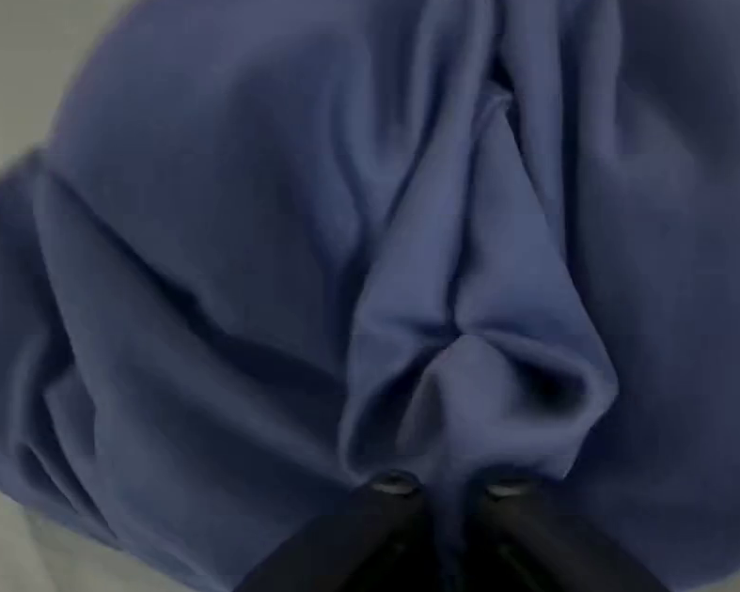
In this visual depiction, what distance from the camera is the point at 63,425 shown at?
0.151m

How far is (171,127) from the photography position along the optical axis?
0.142 meters

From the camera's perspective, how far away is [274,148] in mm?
138

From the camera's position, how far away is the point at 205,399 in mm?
138

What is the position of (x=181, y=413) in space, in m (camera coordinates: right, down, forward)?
(-0.051, 0.033, 0.140)

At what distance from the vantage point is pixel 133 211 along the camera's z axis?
143mm

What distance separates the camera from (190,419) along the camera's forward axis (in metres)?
0.139

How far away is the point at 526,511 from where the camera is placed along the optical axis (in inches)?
3.20

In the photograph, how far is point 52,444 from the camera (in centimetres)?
15.5

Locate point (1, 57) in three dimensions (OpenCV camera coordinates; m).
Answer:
(-0.201, -0.114, 0.222)

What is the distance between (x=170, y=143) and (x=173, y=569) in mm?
124

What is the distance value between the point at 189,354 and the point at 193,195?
4.3 centimetres

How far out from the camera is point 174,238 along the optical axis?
0.141 metres

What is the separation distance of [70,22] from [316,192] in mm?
195

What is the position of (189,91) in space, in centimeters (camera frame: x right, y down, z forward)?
(-5.4, -5.7, 14.1)

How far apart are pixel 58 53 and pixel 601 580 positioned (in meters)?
0.284
